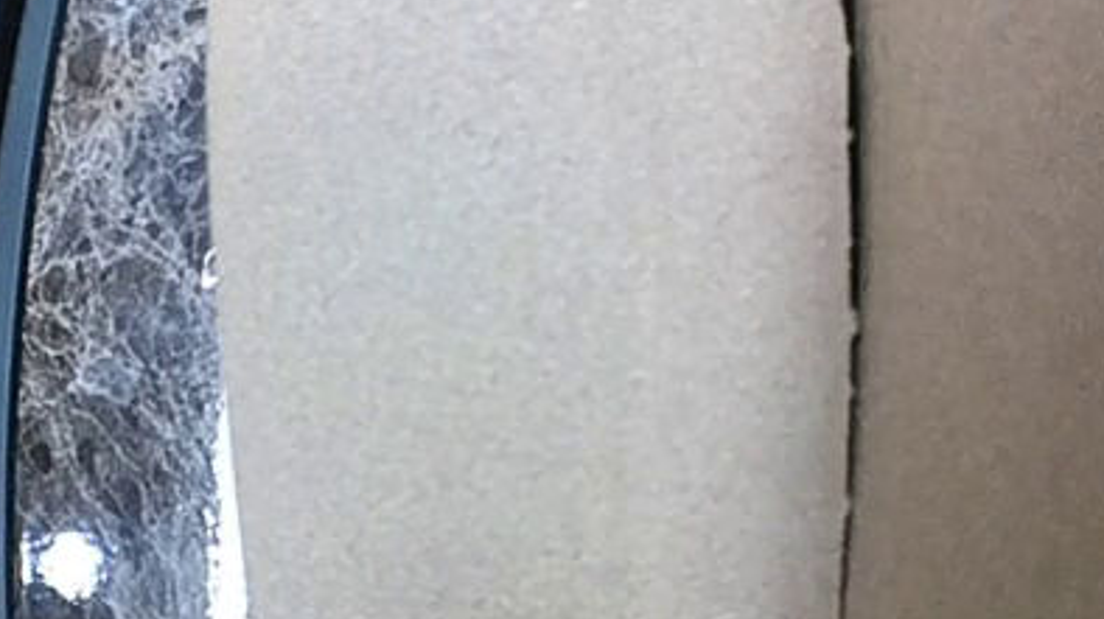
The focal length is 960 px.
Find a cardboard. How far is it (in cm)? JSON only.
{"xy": [530, 110], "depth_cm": 6.9}
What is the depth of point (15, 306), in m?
0.177
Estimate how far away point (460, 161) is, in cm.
7.0
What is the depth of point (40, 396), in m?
0.179
